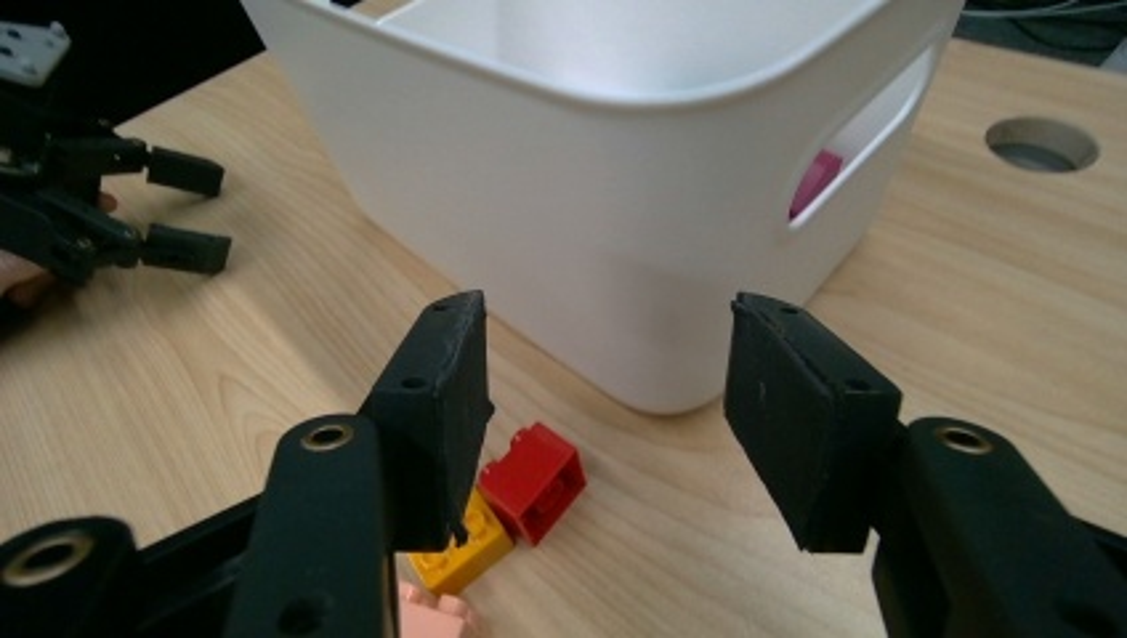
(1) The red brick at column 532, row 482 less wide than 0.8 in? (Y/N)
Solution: N
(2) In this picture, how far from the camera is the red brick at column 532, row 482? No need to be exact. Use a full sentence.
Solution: From the viewpoint of this photo, the red brick at column 532, row 482 is 19 cm away.
